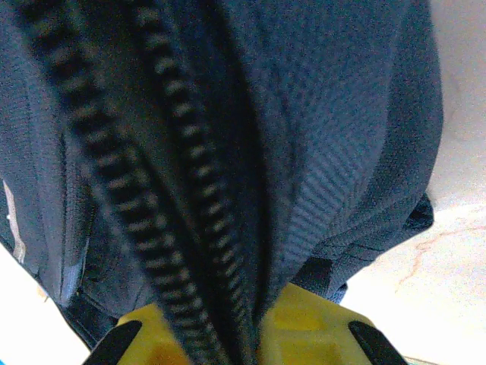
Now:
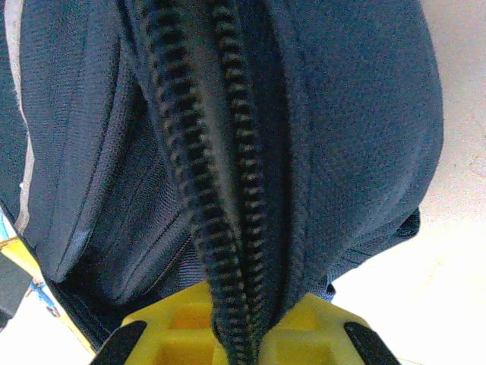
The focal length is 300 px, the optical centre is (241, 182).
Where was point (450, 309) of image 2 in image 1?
[445, 302]
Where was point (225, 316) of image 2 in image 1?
on the gripper
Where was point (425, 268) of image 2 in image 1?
[410, 257]
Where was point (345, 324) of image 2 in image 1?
on the gripper
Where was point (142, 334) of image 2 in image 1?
on the gripper
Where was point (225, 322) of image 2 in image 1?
on the gripper
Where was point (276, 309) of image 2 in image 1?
on the gripper
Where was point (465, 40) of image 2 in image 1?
out of view
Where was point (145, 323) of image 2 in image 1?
on the gripper
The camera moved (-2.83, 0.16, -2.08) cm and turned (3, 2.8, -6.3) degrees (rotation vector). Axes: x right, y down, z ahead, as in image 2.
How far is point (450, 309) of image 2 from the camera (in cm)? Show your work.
Same point in image 1: (445, 302)
Lens distortion: small
Without the rotation = (445, 302) rotated by (-3, -2.8, 6.3) degrees = (414, 338)
Parallax in x = 414 - 450 = -36 px
Pixels from centre = 414 - 241 = 173 px
Depth = (focal length * move right - pixels from centre * move ahead) / parallax = (300 * (-2.83) - 173 * (-2.08)) / (-36) = (-849 - (-359.84)) / (-36) = -489.16 / (-36) = 13.6 cm
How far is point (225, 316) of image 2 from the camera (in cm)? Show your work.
Same point in image 1: it moves with the camera, so can't triangulate
Depth: about 5.3 cm
